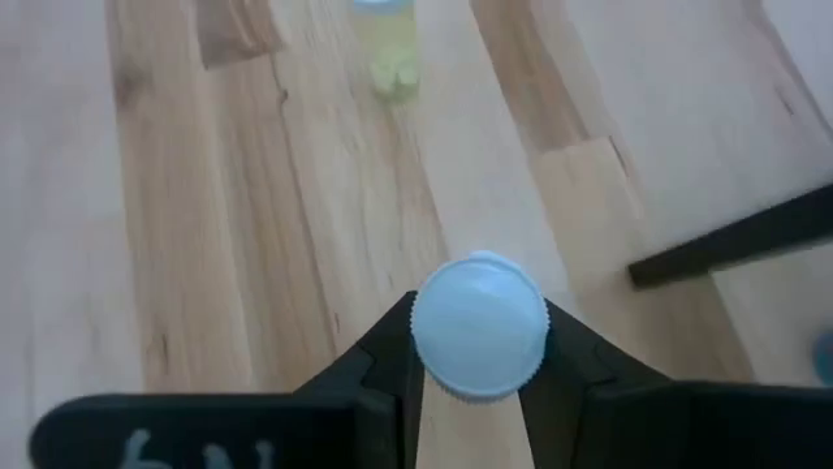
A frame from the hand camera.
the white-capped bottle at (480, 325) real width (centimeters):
2.7
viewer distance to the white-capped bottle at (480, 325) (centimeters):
8.2
